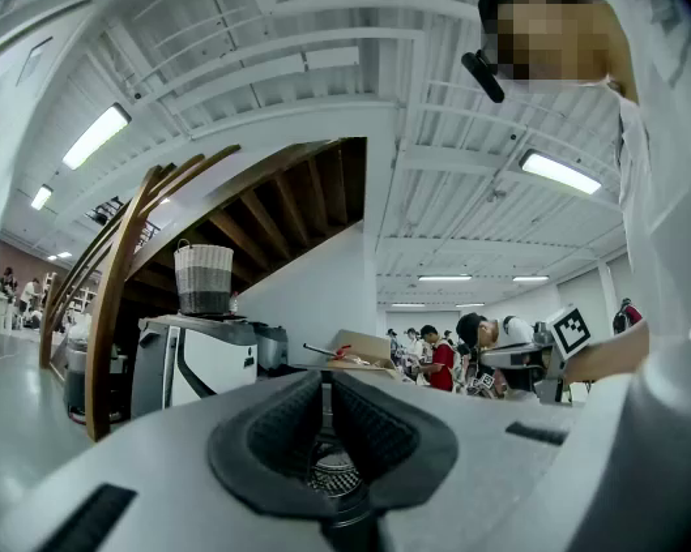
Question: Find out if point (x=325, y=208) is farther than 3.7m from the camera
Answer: no

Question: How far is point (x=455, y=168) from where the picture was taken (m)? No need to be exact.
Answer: around 1.6m

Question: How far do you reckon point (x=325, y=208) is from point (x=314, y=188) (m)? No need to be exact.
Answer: around 0.5m

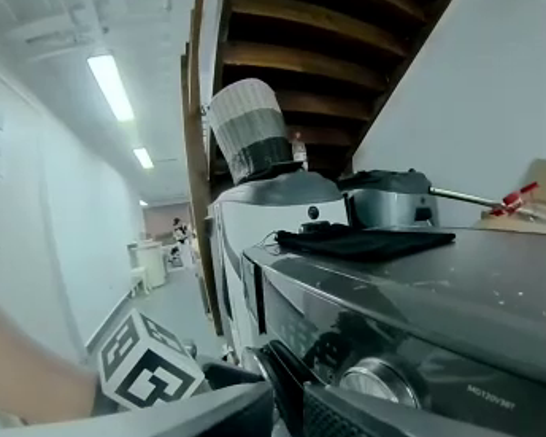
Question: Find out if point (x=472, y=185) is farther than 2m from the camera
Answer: no

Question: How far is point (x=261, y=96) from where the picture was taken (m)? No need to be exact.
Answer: around 1.1m

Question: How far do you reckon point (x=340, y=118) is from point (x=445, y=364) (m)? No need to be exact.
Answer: around 2.0m

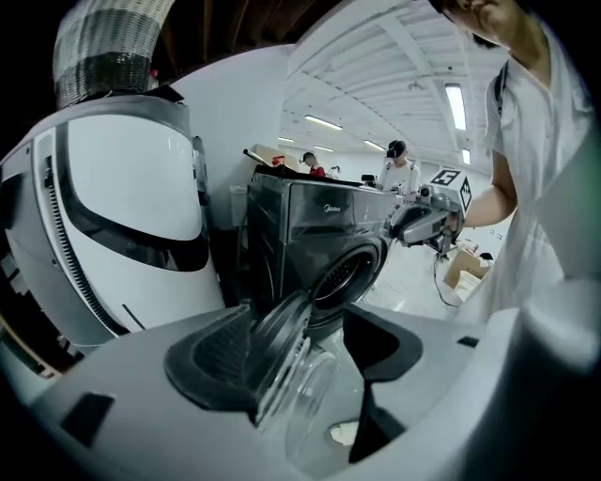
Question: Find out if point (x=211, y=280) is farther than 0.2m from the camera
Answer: yes

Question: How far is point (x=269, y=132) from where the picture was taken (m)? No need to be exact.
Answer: around 1.4m

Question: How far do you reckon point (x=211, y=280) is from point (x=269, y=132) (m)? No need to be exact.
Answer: around 1.7m

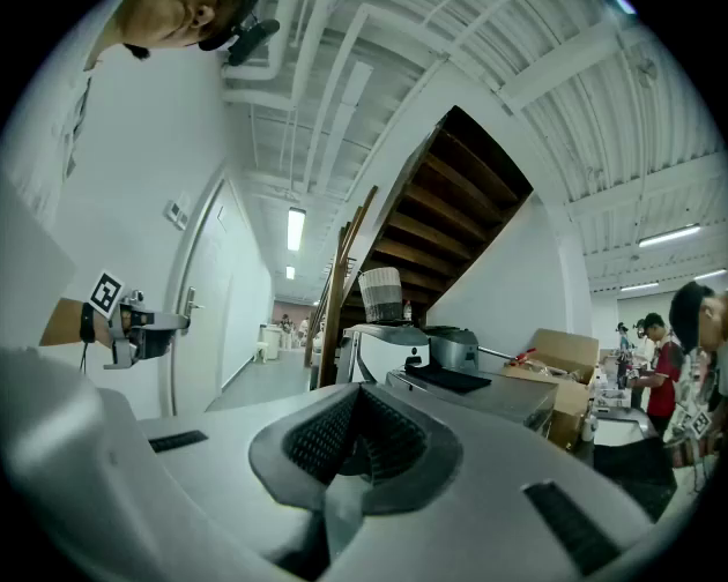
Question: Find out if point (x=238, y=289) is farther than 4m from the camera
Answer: no

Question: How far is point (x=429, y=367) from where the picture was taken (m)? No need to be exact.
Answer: around 0.9m

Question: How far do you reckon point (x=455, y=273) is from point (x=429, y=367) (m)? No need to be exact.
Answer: around 1.6m

